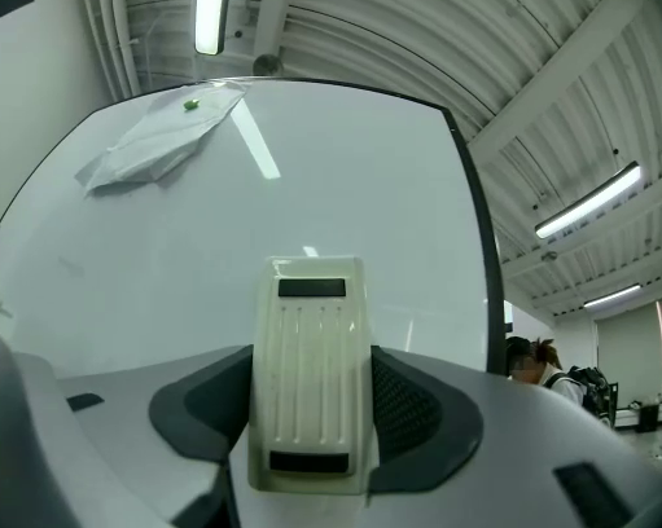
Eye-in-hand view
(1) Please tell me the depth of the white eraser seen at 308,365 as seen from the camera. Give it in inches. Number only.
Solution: 3.2
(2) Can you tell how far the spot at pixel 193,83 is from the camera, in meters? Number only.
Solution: 0.293
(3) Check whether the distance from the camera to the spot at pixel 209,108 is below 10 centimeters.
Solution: no
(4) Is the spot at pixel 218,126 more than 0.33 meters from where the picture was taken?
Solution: no
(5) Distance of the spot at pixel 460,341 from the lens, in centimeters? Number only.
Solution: 12.2
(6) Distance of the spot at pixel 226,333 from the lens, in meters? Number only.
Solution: 0.108
